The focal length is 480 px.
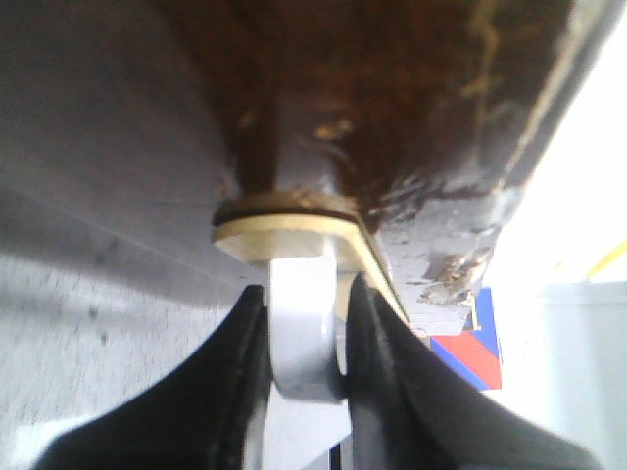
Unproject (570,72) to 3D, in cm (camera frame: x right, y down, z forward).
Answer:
(3.3, -1.8, 6.3)

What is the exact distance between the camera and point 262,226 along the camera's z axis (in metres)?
0.10

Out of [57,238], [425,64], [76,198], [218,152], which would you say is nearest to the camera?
[425,64]

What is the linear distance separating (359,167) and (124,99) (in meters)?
0.04

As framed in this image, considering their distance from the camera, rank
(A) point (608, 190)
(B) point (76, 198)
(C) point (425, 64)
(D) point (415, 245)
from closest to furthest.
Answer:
(C) point (425, 64) < (B) point (76, 198) < (D) point (415, 245) < (A) point (608, 190)

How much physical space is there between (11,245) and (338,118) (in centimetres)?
20.5

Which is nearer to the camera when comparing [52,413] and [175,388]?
[175,388]

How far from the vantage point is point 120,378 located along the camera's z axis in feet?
0.97

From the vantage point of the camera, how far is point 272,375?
0.11m

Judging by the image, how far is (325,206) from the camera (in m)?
0.10

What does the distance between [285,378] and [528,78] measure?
0.265 ft

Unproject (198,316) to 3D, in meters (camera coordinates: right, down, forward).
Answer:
(-0.096, 0.085, 0.397)

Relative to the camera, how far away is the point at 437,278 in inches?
6.65

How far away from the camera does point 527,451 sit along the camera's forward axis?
0.06 metres

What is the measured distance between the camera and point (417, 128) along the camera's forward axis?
2.92 inches

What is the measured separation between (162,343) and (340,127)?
1.019 feet

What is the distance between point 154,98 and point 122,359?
0.27 m

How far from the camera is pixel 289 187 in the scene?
0.09 m

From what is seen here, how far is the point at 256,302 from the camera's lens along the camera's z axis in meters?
0.11

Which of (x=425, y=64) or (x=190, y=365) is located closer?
(x=425, y=64)

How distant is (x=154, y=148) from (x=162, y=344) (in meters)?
0.29

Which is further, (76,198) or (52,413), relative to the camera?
(52,413)

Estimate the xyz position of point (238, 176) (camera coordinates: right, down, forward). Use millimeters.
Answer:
(-14, -7, 90)
